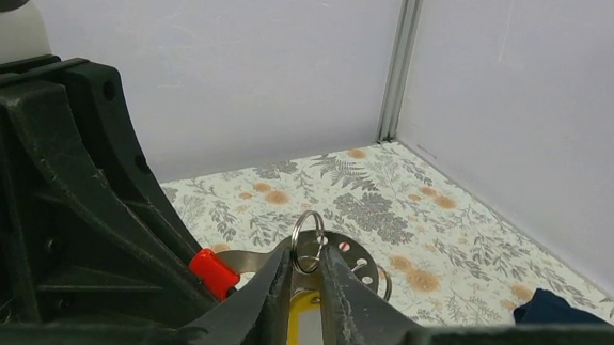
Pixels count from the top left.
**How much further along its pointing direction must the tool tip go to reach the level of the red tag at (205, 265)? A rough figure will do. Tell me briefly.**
Still 13 mm.

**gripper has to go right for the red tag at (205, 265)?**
no

